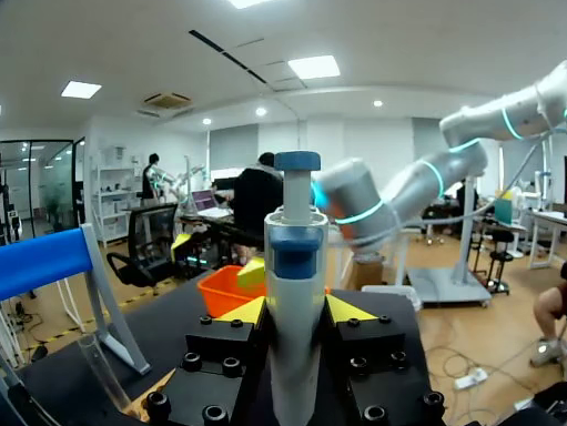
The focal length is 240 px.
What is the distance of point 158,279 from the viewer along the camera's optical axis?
55.39 inches

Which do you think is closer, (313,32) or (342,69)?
(313,32)

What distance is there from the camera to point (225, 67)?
8.723 feet

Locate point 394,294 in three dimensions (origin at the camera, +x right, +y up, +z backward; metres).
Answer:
(0.323, -0.241, -0.607)

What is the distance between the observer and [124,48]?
164.4cm

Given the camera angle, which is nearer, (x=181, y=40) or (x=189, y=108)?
(x=181, y=40)

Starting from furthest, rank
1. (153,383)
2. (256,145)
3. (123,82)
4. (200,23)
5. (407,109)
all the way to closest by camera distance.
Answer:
(256,145) > (407,109) > (123,82) > (200,23) > (153,383)

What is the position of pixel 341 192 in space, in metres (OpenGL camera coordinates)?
(0.101, 0.036, -0.402)

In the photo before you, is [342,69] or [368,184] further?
[342,69]

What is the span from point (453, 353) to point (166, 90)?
15.358 feet

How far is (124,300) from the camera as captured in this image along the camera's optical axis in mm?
1850

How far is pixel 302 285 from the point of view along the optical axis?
3.55 inches

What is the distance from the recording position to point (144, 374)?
29.8 centimetres

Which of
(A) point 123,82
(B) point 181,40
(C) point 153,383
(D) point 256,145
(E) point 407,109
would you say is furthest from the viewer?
(D) point 256,145

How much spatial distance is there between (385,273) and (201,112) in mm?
4225

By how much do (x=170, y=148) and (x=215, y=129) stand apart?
57.85 inches

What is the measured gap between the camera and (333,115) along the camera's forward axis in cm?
487.6

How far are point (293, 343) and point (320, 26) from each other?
2562 mm

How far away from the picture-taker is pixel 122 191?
3925 millimetres

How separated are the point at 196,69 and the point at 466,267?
12.975 feet

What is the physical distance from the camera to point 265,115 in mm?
4988

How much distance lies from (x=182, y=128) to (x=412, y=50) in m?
5.358

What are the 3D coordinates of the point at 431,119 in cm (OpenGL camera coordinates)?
(332.4, 212.8, -426.9)
